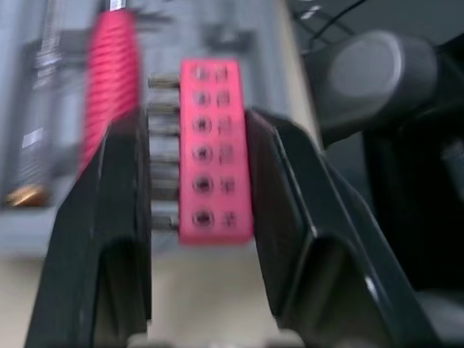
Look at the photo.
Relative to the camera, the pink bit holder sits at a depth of 8.4 centimeters.
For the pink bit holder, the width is 1.5 centimeters.
